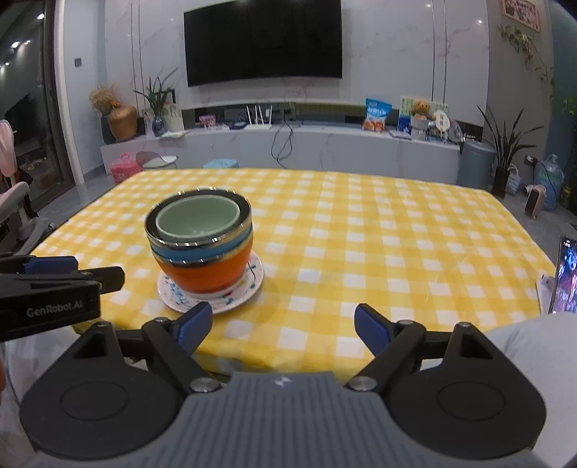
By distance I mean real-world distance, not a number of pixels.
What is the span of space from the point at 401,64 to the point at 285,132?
0.975 meters

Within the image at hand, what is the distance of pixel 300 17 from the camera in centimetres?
132.3

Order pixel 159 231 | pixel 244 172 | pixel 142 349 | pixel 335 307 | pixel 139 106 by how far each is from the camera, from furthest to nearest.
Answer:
pixel 139 106 → pixel 244 172 → pixel 335 307 → pixel 159 231 → pixel 142 349

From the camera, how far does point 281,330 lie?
11.30 inches

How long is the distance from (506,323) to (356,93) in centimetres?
182.0

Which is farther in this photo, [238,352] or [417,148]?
[417,148]

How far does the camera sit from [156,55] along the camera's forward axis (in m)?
1.693

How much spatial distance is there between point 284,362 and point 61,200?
8.253 feet

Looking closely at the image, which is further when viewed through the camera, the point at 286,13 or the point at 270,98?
the point at 270,98

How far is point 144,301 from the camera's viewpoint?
325 mm

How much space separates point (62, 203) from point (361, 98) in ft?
8.183

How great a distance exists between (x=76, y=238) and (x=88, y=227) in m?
0.043

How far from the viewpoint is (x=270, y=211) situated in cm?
51.8

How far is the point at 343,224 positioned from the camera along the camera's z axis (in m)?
0.471

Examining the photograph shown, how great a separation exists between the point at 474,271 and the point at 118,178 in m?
2.335

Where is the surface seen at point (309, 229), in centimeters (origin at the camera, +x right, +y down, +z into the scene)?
(4.5, -2.3, 45.9)

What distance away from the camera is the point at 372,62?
1.482m

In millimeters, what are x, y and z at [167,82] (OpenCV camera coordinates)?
(-968, -1349, 1829)

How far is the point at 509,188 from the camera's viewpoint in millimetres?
1521

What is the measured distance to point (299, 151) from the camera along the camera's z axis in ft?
5.692

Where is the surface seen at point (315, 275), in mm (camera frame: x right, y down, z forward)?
(43, 43, 363)

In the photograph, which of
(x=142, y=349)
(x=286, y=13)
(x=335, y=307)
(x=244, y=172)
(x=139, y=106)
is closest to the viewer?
(x=142, y=349)

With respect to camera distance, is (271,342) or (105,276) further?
(271,342)
